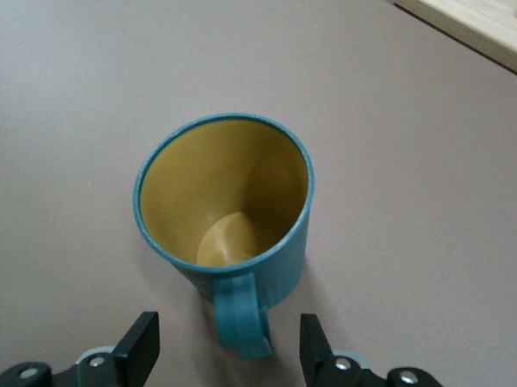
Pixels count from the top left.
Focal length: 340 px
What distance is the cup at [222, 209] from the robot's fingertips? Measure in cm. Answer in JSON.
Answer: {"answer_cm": 10}
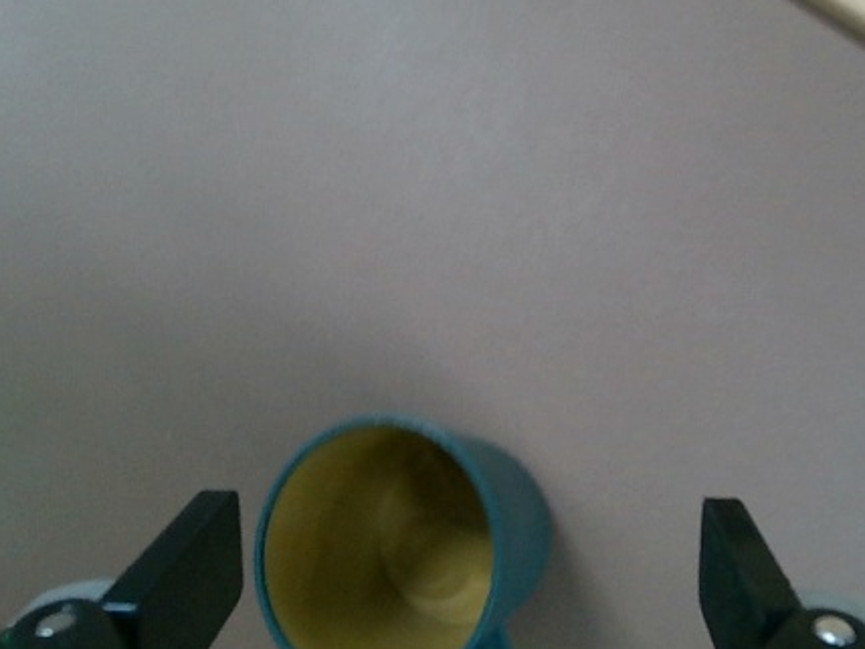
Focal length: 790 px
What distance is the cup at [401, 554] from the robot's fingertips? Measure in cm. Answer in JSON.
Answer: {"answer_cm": 19}
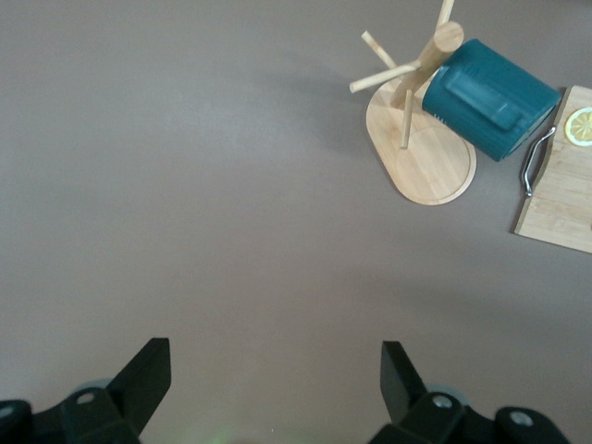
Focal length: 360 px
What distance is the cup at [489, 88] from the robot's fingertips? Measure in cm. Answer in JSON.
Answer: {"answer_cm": 30}
